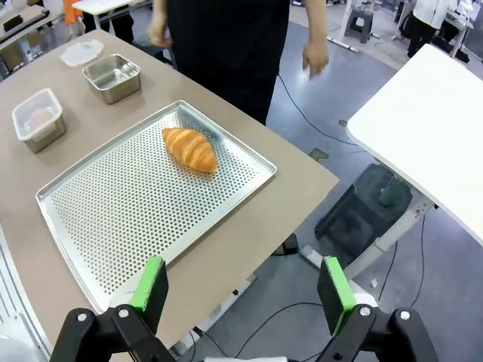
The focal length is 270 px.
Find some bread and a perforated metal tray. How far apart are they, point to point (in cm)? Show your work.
Bread: at (189, 145), depth ≈ 49.7 cm
Perforated metal tray: at (128, 205), depth ≈ 46.6 cm
Difference in the image plane ≈ 15.5 cm
Depth difference = 49.7 − 46.6 = 3.1 cm
Distance = √(difference in the image plane² + depth difference²) = √(15.5² + 3.1²) = 15.8 cm
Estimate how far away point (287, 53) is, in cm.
257.0
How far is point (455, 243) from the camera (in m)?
1.40
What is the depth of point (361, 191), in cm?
109.1
